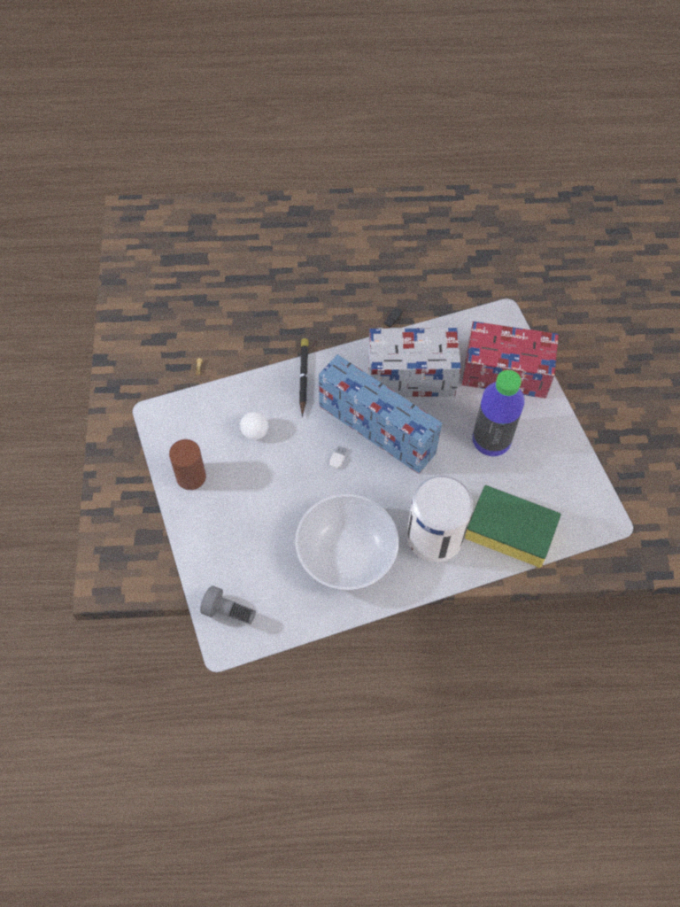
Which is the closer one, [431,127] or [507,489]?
[507,489]

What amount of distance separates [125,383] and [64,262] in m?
1.019

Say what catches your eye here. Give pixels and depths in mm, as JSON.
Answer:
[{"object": "bolt", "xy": [224, 606], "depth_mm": 1254}, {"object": "cylinder", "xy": [188, 464], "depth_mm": 1300}]

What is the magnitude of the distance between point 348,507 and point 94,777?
824 mm

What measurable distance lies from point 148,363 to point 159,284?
0.463 feet

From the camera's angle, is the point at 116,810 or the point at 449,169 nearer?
the point at 116,810

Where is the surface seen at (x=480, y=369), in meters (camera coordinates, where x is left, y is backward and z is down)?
(-0.194, -1.398, -0.116)

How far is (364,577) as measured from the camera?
1292mm

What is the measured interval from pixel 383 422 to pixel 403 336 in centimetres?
14.1

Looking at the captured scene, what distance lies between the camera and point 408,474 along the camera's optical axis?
137.5cm

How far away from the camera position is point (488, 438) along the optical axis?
135.1 centimetres

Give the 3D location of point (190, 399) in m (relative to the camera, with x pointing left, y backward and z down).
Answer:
(0.210, -1.428, -0.077)

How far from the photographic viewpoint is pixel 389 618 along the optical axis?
1945 millimetres

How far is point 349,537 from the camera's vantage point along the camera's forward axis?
1.326 m

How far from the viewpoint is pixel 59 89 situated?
260.5cm

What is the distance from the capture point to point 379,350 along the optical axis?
4.536 ft

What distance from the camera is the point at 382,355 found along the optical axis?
54.27 inches
